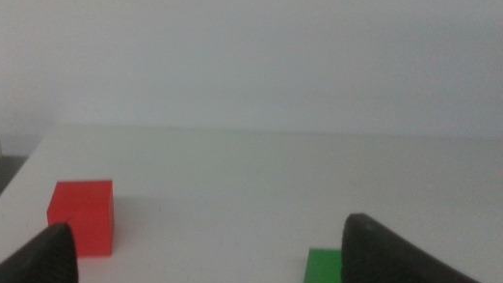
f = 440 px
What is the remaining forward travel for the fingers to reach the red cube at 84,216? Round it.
About 9in, forward only.
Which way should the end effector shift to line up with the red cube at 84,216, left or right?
Hmm, left.
